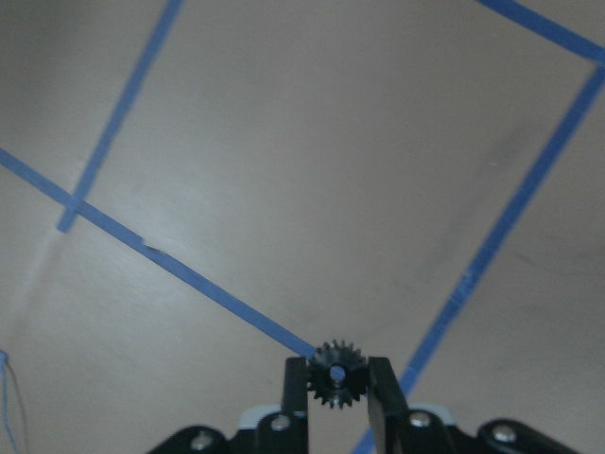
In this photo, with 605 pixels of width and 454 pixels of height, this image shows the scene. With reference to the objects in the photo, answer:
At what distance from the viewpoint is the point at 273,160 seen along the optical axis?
0.280m

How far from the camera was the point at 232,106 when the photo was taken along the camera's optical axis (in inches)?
11.07

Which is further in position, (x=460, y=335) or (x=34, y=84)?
(x=34, y=84)

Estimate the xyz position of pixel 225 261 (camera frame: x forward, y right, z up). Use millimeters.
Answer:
(289, -52, -23)

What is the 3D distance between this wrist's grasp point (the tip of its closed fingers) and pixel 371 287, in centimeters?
12.1

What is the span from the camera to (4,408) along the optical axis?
12.68 inches

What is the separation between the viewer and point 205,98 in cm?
28.3

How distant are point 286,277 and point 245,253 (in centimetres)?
3.1

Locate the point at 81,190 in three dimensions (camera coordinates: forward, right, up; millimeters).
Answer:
(301, -152, 25)

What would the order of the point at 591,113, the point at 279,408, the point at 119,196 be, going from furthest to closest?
the point at 119,196 → the point at 591,113 → the point at 279,408

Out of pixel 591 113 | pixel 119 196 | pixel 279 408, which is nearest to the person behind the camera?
pixel 279 408

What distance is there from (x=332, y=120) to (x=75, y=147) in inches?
6.93

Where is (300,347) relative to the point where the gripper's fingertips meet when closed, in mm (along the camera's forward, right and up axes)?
(125, -15, -21)

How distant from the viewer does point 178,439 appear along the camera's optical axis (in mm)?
106

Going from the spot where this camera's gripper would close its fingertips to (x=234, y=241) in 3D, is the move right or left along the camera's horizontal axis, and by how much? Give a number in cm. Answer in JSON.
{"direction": "left", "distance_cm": 5.7}

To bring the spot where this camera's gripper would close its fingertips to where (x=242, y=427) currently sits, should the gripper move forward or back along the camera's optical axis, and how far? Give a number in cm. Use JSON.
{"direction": "back", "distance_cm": 4.9}

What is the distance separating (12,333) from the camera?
31.7 cm

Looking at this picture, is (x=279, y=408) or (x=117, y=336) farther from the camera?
(x=117, y=336)

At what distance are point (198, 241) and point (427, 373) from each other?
0.553 ft

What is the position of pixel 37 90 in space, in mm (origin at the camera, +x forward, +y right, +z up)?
(301, -184, 94)

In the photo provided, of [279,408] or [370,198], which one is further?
[370,198]

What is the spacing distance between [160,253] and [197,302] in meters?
0.041

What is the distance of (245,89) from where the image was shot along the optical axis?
0.916ft

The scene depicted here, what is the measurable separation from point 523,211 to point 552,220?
0.057 feet

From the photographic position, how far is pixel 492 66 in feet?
0.841

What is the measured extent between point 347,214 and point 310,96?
0.251 ft

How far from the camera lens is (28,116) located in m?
0.303
